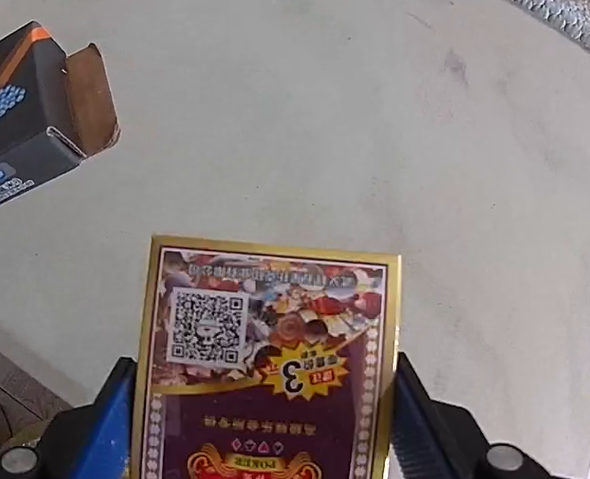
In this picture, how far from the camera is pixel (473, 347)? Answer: 33.4 cm
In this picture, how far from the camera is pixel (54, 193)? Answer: 32.7 cm
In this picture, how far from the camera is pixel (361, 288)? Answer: 11.3 cm
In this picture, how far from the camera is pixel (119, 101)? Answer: 37.8 cm
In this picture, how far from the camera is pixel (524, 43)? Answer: 55.0 cm
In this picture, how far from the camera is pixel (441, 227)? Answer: 37.8 cm
